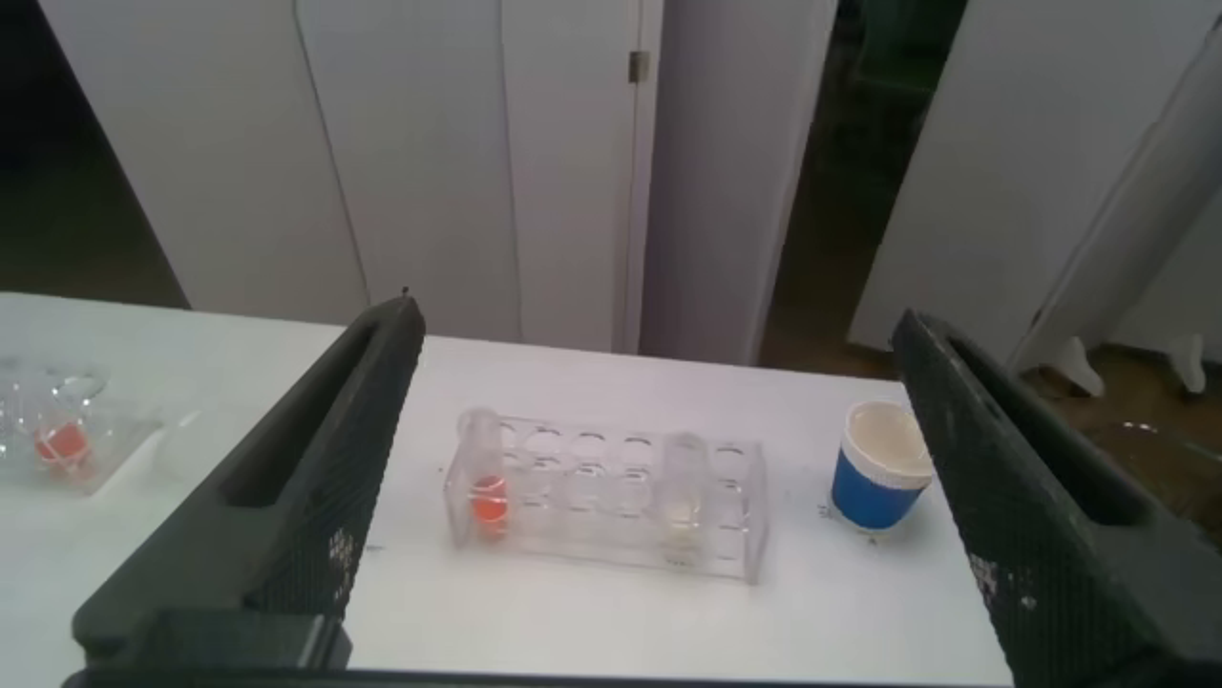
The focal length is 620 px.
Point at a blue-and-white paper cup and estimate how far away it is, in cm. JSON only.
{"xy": [884, 467], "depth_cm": 44.5}
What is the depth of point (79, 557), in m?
0.474
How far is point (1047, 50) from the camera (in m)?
1.138
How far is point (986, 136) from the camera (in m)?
1.263
